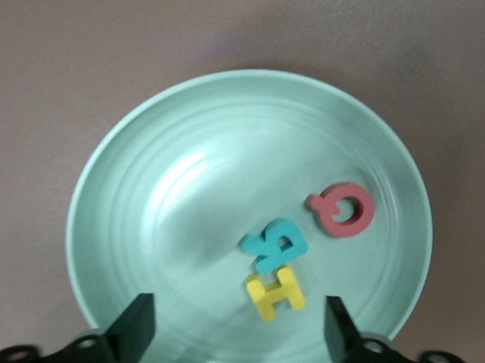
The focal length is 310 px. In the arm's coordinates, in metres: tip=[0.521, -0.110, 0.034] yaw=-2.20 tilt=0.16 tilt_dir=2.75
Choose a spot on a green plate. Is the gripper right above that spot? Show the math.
Green plate: at (222, 154)
Where the gripper would land: (241, 279)
Error right in the picture ≈ -0.007 m
Error up in the picture ≈ 0.080 m
Picture right, in the arm's axes = (cos(yaw), sin(yaw)) = (cos(-2.20), sin(-2.20)) = (-0.589, -0.808)
Picture up, in the arm's axes = (-sin(yaw), cos(yaw)) = (0.808, -0.589)
Move = error right × picture right + error up × picture up = -0.007 × (-0.589, -0.808) + 0.080 × (0.808, -0.589) = (0.069, -0.041) m
Goal = tip + move = (0.521, -0.110) + (0.069, -0.041) = (0.590, -0.151) m
Distance to move = √(0.069² + (-0.041)²) = 0.080 m
Lined up (within 0.02 m)? 0.080 ≥ 0.02, so no
